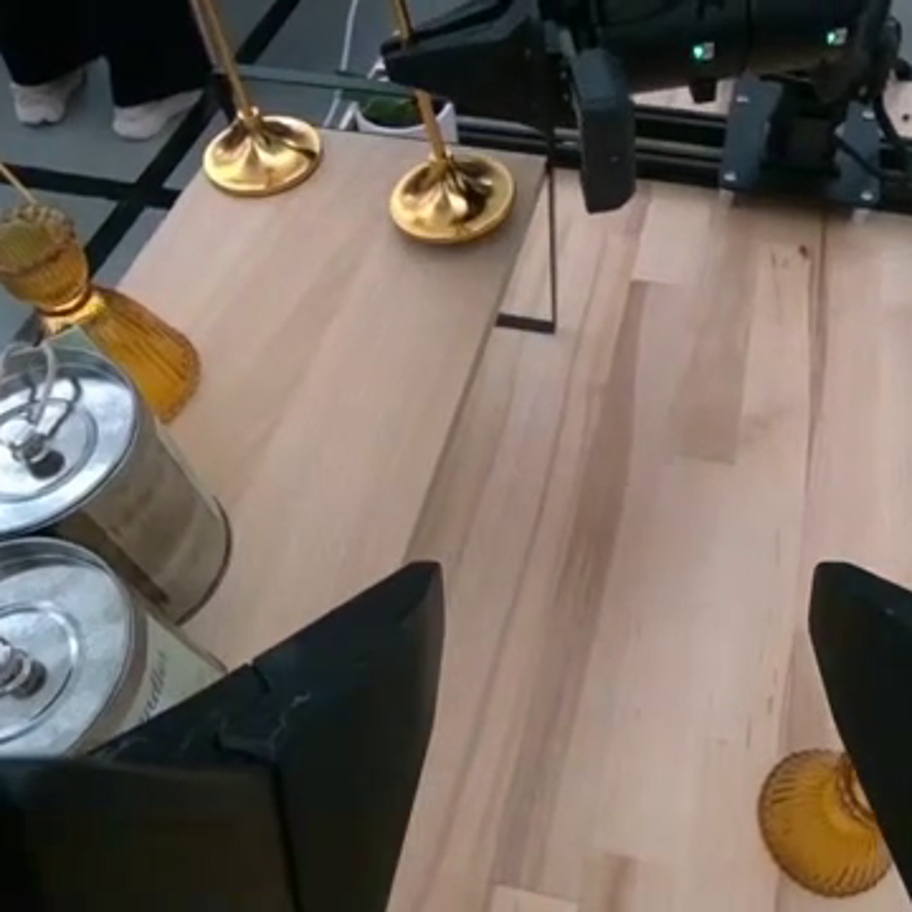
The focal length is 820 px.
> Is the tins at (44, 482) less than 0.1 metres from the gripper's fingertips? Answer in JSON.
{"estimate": false}
